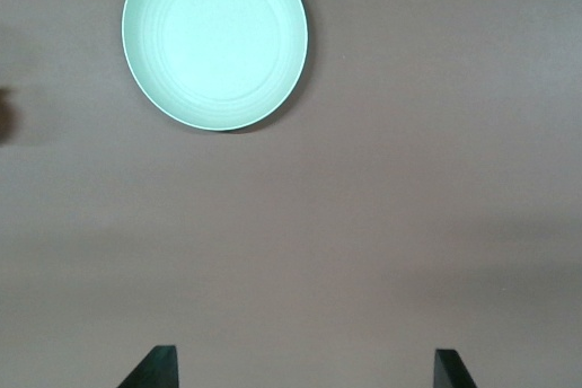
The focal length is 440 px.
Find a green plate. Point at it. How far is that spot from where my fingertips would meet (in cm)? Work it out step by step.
Where the fingertips would meet: pixel (310, 358), depth ≈ 16.4 cm
Green plate: pixel (217, 33), depth ≈ 54.8 cm
Ahead = object depth - fingertip depth = 54.8 - 16.4 = 38.4 cm
Right of the fingertips ≈ -14.3 cm
Down from the fingertips ≈ -26.9 cm
Distance = √(ahead² + right² + down²) = √(38.4² + (-14.3)² + (-26.9)²) = 49.0 cm
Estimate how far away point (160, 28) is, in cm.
54.5
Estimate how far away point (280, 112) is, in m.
0.568
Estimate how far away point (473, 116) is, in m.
0.564
